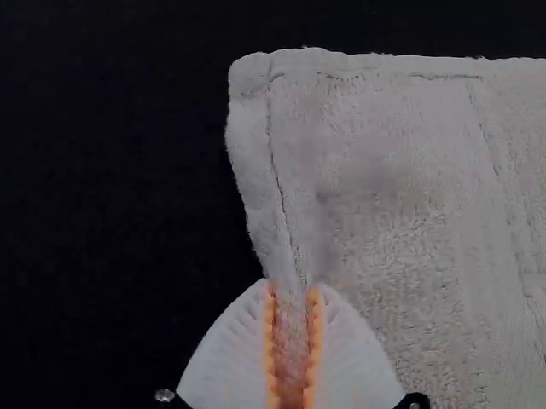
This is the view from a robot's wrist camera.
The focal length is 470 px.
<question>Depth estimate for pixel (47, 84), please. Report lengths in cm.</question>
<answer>Roughly 14.8 centimetres from the viewpoint.</answer>
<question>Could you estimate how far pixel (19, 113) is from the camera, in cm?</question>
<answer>Around 14.3 centimetres.</answer>
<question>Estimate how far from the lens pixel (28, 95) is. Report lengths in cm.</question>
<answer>Close to 14.6 centimetres.</answer>
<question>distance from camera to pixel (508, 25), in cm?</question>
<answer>17.4 centimetres.</answer>
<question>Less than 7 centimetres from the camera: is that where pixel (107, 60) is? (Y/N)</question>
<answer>N</answer>
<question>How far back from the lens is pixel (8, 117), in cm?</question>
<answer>14.2 centimetres or so.</answer>
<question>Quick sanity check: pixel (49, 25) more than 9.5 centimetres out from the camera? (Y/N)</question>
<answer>Y</answer>
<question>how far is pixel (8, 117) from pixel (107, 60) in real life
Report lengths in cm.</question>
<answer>It's about 4.5 centimetres.</answer>
